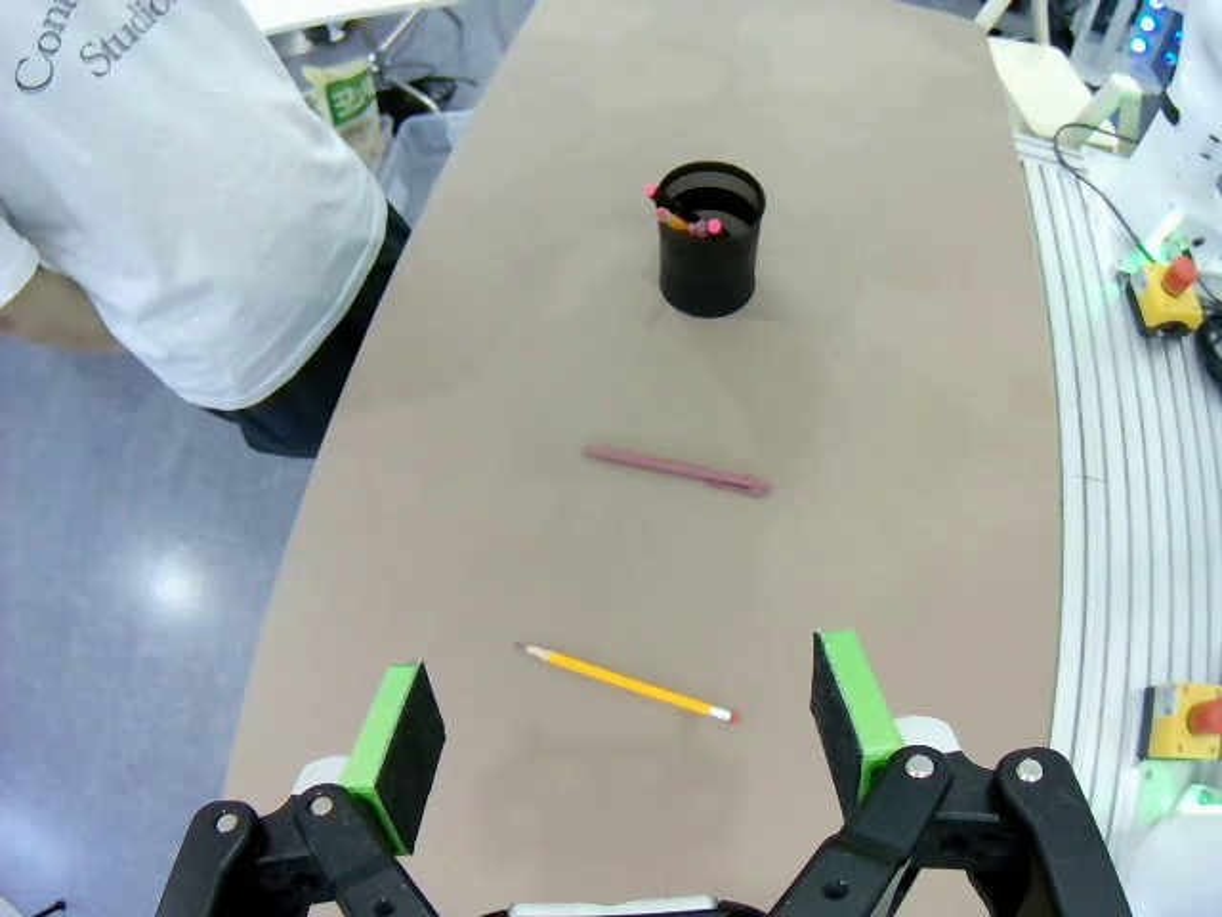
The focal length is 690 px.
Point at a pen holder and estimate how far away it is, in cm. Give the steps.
Location: (707, 281)
Edges: (661, 239), (757, 239)
Span in the image = 757 - 661 = 96 px
Actual span ~ 7.1 cm
Depth = focal length * actual span / span in the image = 690 * 7.1 / 96 = 51.0 cm
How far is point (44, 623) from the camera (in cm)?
152.3
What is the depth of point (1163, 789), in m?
0.478
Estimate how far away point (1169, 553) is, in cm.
57.1
